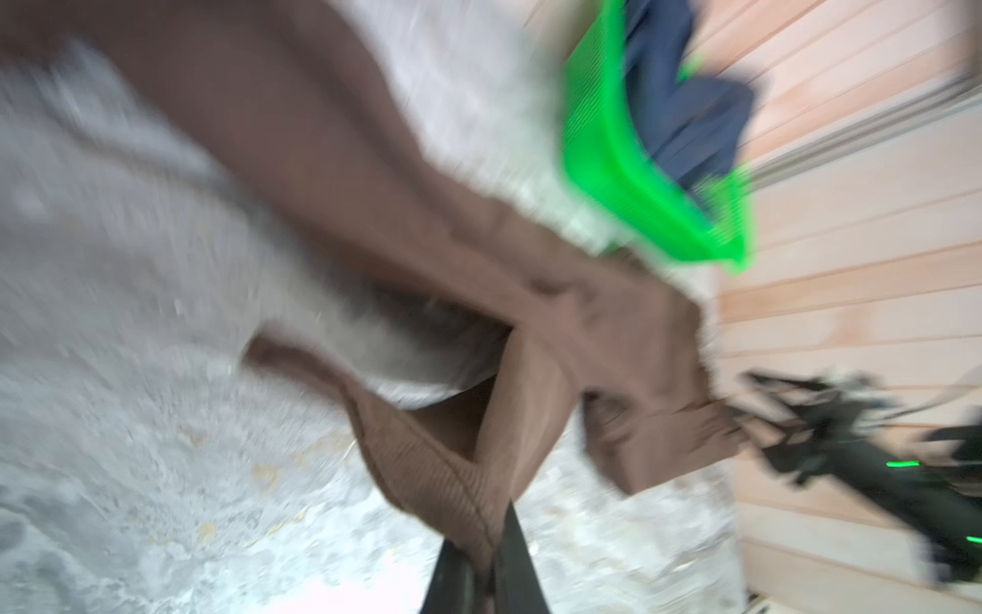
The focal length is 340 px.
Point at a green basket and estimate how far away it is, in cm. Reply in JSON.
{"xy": [611, 169], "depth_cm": 36.6}
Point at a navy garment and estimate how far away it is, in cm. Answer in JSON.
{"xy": [690, 116], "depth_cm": 49.0}
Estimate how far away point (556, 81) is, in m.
0.464
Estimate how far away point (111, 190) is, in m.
0.185
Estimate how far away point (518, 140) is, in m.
0.396
